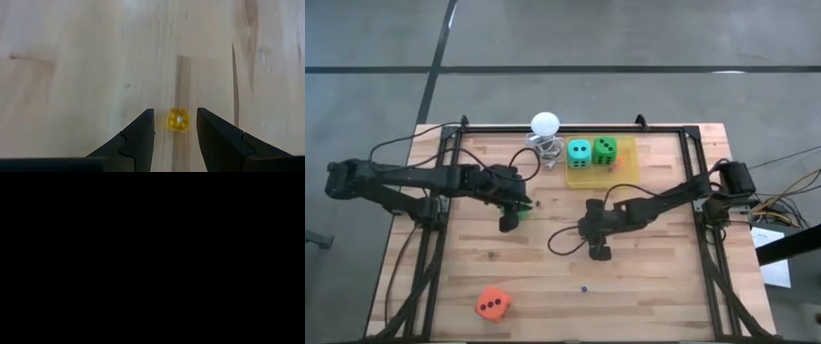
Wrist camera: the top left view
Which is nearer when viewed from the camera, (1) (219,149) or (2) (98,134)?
(1) (219,149)

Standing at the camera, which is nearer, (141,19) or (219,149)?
(219,149)

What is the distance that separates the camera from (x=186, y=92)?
0.458ft

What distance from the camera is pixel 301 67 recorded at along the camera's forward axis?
146 mm

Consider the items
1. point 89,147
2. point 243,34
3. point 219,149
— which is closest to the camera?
point 219,149

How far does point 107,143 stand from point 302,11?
0.626 ft

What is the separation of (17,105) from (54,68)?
34 mm

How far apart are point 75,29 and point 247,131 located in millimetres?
149

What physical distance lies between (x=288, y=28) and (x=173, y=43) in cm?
10.0

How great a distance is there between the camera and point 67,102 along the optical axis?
13.6cm

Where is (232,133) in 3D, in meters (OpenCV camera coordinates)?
(0.032, 0.019, 0.073)

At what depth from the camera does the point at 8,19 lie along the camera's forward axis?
0.489 feet

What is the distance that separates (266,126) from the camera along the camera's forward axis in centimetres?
13.5

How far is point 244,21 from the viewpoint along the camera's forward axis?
0.154 meters

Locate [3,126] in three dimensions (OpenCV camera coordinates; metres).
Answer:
(-0.100, 0.027, 0.132)

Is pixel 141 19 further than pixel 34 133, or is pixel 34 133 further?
pixel 141 19

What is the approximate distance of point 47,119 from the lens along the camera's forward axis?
0.133m

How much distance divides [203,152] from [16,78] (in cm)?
13.6

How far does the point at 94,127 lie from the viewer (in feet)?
0.436

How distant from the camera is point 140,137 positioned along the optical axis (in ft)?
0.235

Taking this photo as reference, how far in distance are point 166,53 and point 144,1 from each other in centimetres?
4.8

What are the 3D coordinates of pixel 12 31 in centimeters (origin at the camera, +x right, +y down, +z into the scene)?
(-10.5, -4.1, 14.7)

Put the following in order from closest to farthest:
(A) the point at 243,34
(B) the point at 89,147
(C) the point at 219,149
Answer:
(C) the point at 219,149 → (B) the point at 89,147 → (A) the point at 243,34
